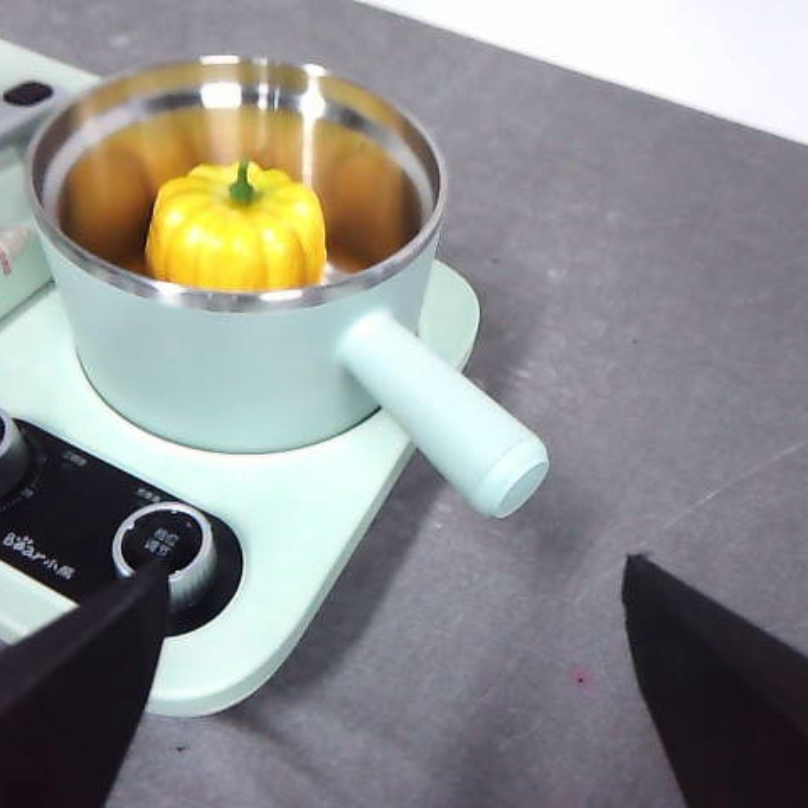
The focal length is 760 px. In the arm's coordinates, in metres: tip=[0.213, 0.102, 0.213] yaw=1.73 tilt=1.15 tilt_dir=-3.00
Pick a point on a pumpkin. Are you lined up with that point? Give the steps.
Pumpkin: at (238, 228)
Going straight down, the gripper lands: below the picture
Offset right in the picture: about -0.064 m
Offset up in the picture: about 0.213 m
Picture right, in the arm's axes = (cos(yaw), sin(yaw)) = (cos(1.73), sin(1.73)) = (-0.159, 0.987)
Picture up, in the arm's axes = (-sin(yaw), cos(yaw)) = (-0.987, -0.159)
Move = offset right * picture right + offset up * picture up = -0.064 * (-0.159, 0.987) + 0.213 * (-0.987, -0.159) = (-0.200, -0.097) m
New position = tip + move = (0.213, 0.102) + (-0.200, -0.097) = (0.013, 0.005) m
Length of the move = sqrt((-0.200)^2 + (-0.097)^2) = 0.222 m
Lined up (within 0.02 m)? 0.222 >= 0.02, so no
